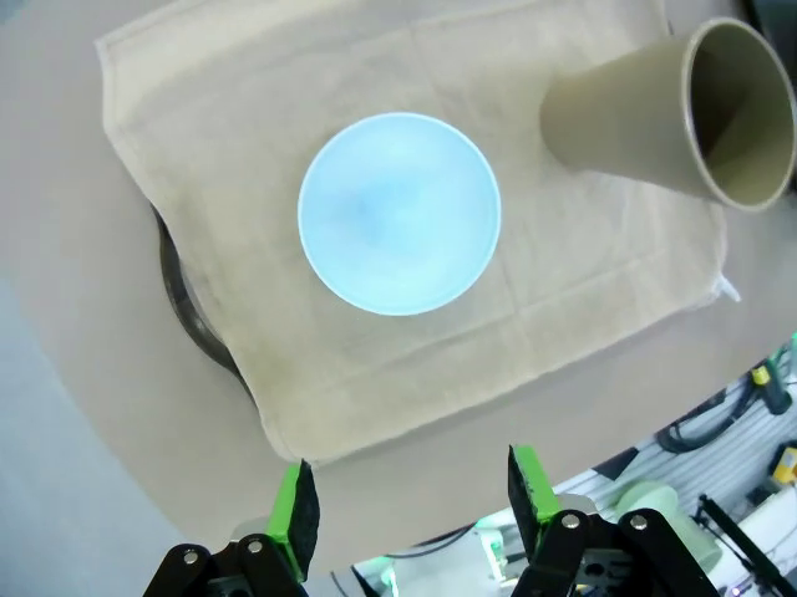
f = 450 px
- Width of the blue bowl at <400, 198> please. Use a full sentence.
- The true width of the blue bowl at <400, 198> is 11.4 centimetres.
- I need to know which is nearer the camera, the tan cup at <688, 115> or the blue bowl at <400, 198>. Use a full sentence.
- From the camera's viewpoint, the closer of the tan cup at <688, 115> and the blue bowl at <400, 198> is the tan cup.
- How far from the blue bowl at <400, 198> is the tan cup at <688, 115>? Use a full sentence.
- The direct distance between the tan cup at <688, 115> and the blue bowl at <400, 198> works out to 17.5 centimetres.
